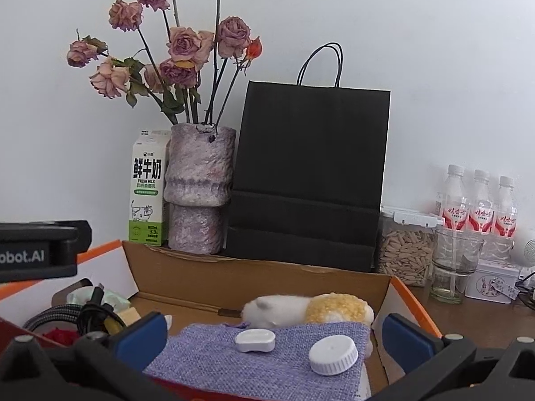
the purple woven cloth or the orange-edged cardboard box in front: The purple woven cloth.
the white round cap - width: 30 mm.
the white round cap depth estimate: 184 mm.
